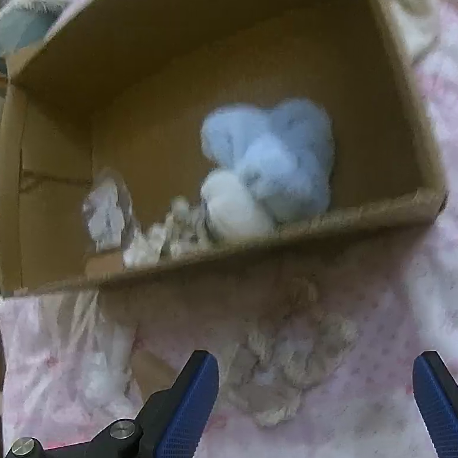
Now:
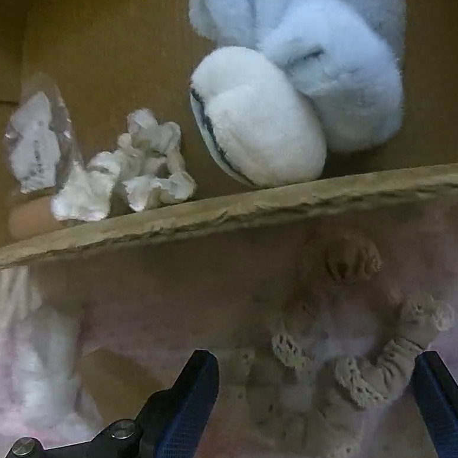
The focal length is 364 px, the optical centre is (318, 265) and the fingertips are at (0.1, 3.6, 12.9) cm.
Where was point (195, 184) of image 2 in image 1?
[212, 246]
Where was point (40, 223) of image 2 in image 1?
[109, 266]
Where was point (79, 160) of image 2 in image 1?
[138, 228]
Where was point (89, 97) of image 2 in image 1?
[145, 186]
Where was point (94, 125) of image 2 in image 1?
[148, 206]
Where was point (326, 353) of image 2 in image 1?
[285, 350]
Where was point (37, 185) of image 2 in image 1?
[107, 245]
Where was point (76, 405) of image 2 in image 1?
[126, 391]
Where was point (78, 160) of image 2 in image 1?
[138, 229]
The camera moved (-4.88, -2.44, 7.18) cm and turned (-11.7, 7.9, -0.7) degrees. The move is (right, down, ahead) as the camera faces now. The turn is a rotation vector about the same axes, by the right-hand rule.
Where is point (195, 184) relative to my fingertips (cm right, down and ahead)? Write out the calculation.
Match in image 1: (212, 246)
Lens distortion: small
Corrected for the turn = (212, 246) rotated by (11.7, -7.9, 0.7) degrees = (151, 165)
Disparity in x = 151 − 195 = -44 px
Pixels from centre = 151 − 318 = -167 px
Depth = (focal length × move right − pixels from centre × move ahead) ÷ disparity = (364 × (-4.88) − (-167) × 7.18) ÷ (-44) = (-1776.32 − (-1199.06)) ÷ (-44) = -577.26 ÷ (-44) = 13.1 cm
Right of the camera ≈ -4.7 cm
Down from the camera ≈ -3.1 cm
Offset = (right, down, depth) − fingertips = (-4.7, -3.1, 13.1) − (0.1, 3.6, 12.9) = (-4.8, -6.7, 0.2) cm
Is that point where the fingertips would close? no
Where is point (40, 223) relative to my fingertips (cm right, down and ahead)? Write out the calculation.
Match in image 1: (109, 266)
Lens distortion: too large to triangulate
Depth ≈ 15.6 cm
Right of the camera ≈ -15.2 cm
Down from the camera ≈ -2.3 cm
Offset = (right, down, depth) − fingertips = (-15.2, -2.3, 15.6) − (0.1, 3.6, 12.9) = (-15.3, -5.9, 2.7) cm
Is that point where the fingertips would close? no
